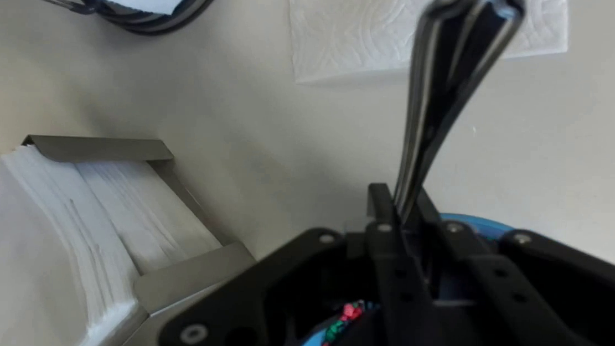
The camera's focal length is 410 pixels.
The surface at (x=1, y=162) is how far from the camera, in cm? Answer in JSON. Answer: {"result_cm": 24.4}
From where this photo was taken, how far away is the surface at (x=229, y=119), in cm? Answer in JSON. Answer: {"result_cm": 32.8}
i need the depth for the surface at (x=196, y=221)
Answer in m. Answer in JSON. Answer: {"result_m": 0.328}
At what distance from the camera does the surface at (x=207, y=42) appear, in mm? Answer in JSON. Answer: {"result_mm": 333}
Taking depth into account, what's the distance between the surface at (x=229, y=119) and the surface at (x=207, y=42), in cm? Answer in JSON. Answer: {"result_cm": 6.6}
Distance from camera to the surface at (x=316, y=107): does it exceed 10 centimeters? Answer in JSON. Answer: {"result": true}
